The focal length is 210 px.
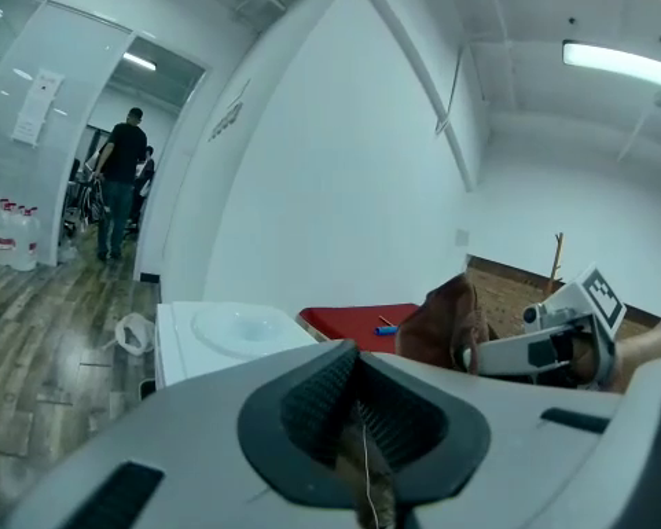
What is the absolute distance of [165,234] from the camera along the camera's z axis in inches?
73.13

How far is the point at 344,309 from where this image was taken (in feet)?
3.21

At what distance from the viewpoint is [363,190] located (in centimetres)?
85.9

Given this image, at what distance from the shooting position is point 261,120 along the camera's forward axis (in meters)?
0.50

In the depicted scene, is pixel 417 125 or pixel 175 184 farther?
pixel 175 184

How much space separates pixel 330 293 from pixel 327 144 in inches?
23.89

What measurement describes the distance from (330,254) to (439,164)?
1.14m

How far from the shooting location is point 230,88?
129.6 cm

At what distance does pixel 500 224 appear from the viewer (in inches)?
72.22

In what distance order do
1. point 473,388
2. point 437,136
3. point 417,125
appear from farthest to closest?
point 437,136 > point 417,125 > point 473,388

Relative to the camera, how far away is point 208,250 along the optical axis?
1.864 feet

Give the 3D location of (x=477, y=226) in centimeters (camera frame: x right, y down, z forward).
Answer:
(169.7, -43.7, 202.4)

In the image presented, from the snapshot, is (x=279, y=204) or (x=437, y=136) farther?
(x=437, y=136)

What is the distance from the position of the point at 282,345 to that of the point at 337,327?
0.44 m

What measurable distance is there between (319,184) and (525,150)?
8.938 ft

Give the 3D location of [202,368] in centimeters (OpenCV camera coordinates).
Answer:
(-17.0, 13.8, 24.2)

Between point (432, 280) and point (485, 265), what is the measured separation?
32.58 inches

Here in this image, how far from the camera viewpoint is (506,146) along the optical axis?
178.5cm

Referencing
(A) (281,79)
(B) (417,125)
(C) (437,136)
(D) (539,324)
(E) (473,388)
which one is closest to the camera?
(E) (473,388)

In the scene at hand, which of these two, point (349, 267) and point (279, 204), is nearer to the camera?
point (279, 204)

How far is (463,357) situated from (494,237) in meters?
2.48

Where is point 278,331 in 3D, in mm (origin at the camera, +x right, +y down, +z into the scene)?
(-98, 126, 379)

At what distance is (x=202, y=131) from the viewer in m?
1.73
